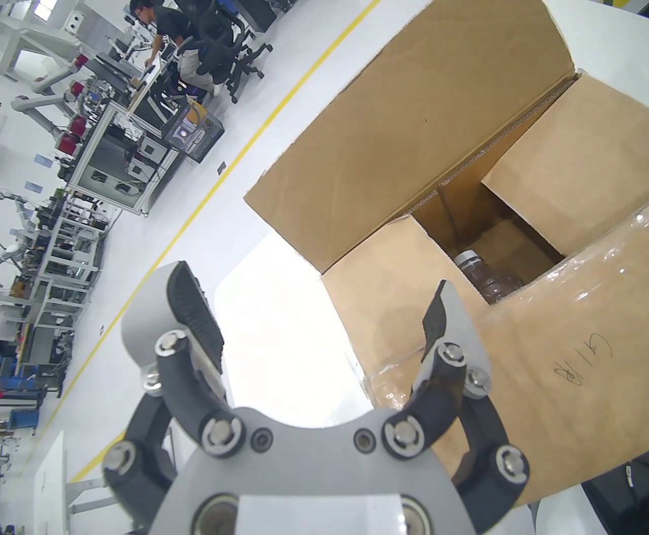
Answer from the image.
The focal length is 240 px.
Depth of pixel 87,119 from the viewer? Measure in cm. The depth is 274.2 cm.
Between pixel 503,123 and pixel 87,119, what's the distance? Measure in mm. Around 4285 mm.
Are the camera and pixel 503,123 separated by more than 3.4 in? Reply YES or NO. YES
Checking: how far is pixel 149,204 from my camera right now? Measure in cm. 317.9 cm or so.
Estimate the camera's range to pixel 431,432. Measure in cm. 6.5 cm or so.
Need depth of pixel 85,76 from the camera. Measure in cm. Pixel 85,76 sits about 235.6 cm away.
